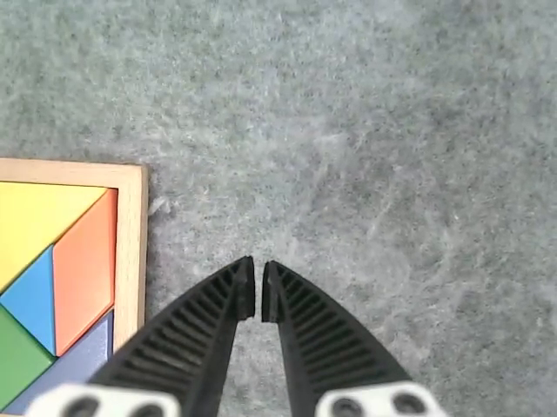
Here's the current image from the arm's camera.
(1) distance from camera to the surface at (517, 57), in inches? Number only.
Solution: 6.6
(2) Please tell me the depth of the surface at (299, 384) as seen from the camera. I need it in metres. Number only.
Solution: 0.082
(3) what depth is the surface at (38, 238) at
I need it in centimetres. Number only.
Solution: 16.8
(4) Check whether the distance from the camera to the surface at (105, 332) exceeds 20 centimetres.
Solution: no
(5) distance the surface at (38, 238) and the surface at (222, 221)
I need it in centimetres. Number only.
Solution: 7.7
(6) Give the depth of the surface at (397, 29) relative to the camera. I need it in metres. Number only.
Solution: 0.168
